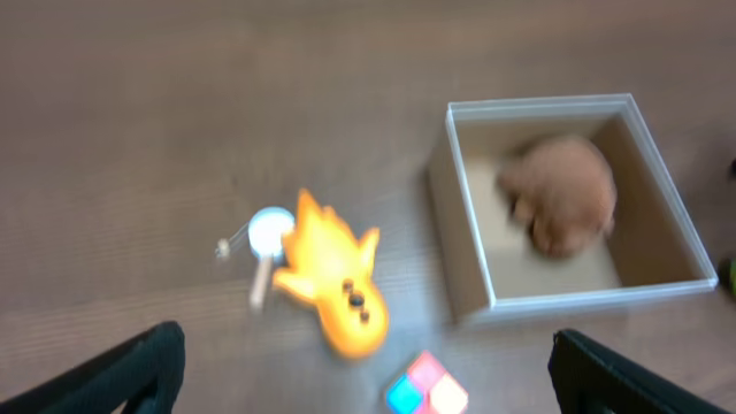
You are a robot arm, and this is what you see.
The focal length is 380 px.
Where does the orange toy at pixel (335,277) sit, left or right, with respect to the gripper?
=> left
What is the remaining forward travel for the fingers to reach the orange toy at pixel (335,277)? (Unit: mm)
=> 194mm
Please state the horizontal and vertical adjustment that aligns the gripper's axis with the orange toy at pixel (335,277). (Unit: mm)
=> 29mm to the left; 125mm down
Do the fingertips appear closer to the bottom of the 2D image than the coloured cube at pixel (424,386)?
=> no
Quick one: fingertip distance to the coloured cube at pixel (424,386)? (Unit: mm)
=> 238mm
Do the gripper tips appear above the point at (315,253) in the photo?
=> no
